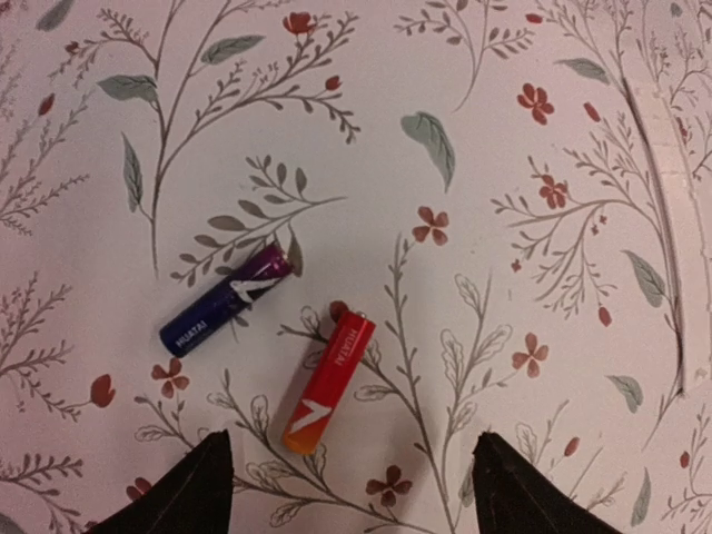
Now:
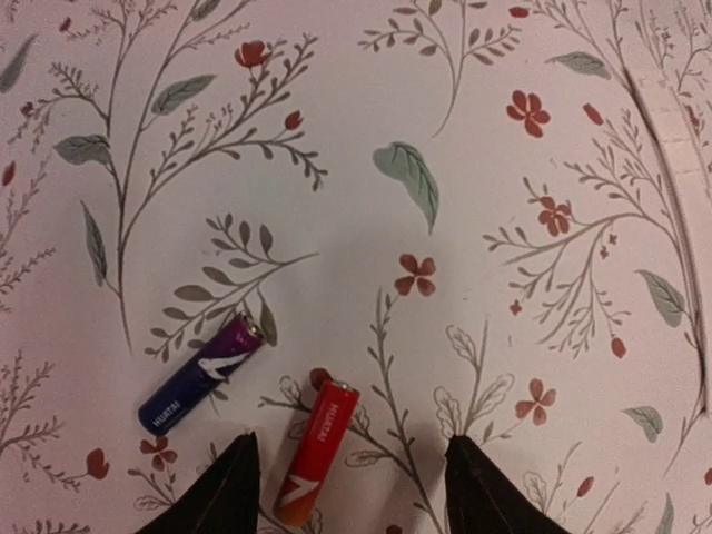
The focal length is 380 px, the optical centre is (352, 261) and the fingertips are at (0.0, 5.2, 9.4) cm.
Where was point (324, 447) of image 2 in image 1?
[340, 372]
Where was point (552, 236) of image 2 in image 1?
[550, 208]
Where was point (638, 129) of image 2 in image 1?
[630, 130]
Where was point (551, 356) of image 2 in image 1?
[545, 314]
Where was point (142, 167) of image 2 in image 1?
[188, 107]
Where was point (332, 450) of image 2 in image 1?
[346, 376]
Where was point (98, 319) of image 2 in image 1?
[126, 243]
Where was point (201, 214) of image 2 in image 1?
[242, 153]
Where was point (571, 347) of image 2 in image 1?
[563, 309]
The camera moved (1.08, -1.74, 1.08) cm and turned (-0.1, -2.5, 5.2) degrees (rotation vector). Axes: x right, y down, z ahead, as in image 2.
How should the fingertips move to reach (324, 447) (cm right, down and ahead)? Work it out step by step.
Match in image 1: (340, 372)
Lens distortion: too large to triangulate
Estimated depth ≈ 8.9 cm
Right of the camera ≈ -0.7 cm
Down from the camera ≈ 4.7 cm
Offset = (right, down, depth) - fingertips = (-0.7, 4.7, 8.9) - (0.0, 5.2, 9.4) = (-0.7, -0.5, -0.5) cm
Between the fingers? yes
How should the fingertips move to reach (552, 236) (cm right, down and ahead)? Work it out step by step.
Match in image 1: (550, 208)
Lens distortion: too large to triangulate
Estimated depth ≈ 10.6 cm
Right of the camera ≈ 6.1 cm
Down from the camera ≈ -0.8 cm
Offset = (right, down, depth) - fingertips = (6.1, -0.8, 10.6) - (0.0, 5.2, 9.4) = (6.1, -6.0, 1.2) cm
Between the fingers? no
